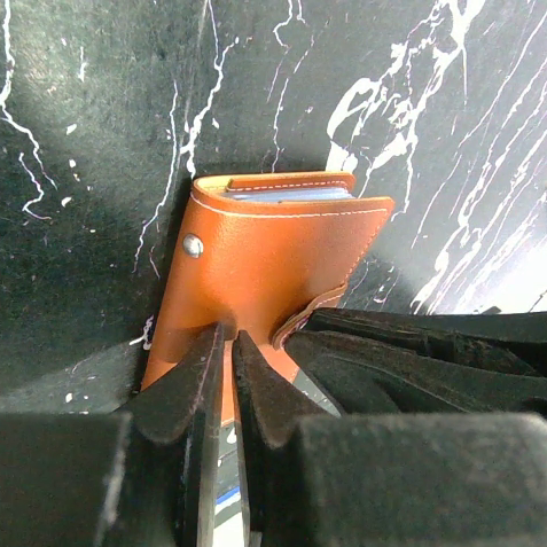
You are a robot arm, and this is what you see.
Please report the left/right offset of the card holder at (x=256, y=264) from the gripper. (in millimetres)
My estimate is 9 mm to the right.
In gripper-forward terms, how far away is the card holder from the tips? (in millimetres)
Around 7 mm forward.
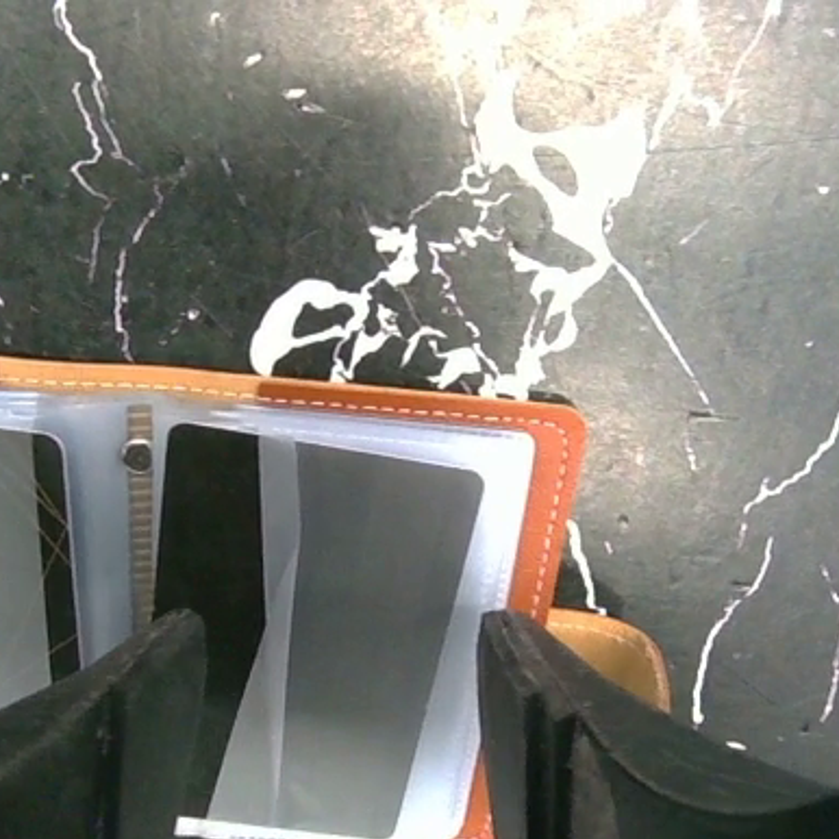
In gripper-forward terms, how far away is the card holder at (x=344, y=527) from the tips? (in millimetres)
Around 17 mm forward.
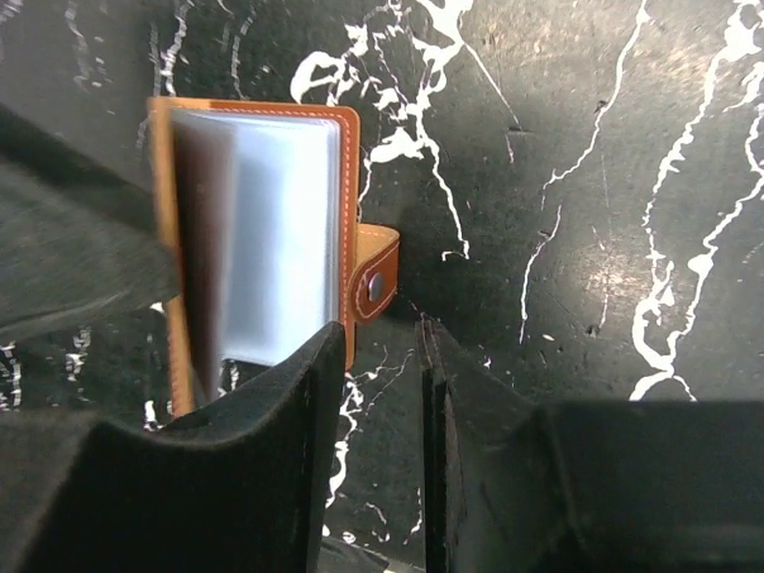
In gripper-forward terms, how far away is the card holder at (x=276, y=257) from the tips? (in millimetres)
Around 6 mm forward.
